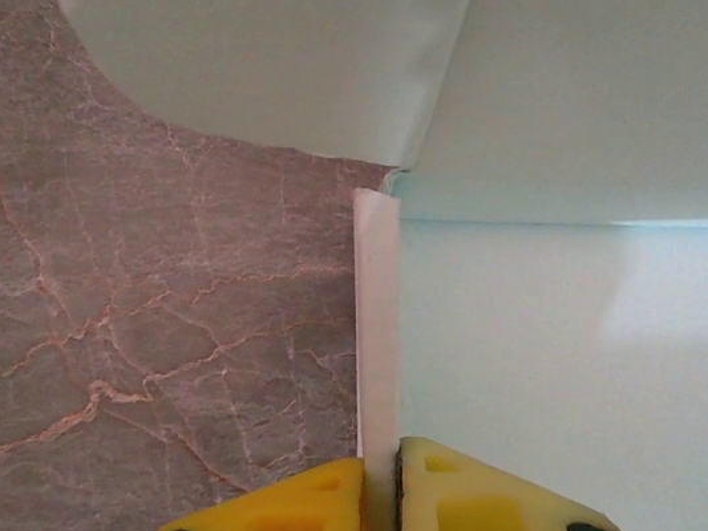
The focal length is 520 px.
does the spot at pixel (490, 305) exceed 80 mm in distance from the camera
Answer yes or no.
yes
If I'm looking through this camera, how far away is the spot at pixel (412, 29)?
13.5 cm
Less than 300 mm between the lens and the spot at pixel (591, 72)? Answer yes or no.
yes
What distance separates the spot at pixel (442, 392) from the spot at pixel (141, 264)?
7.9 cm
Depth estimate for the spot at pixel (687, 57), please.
13.7 cm
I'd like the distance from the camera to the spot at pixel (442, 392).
12.6 cm
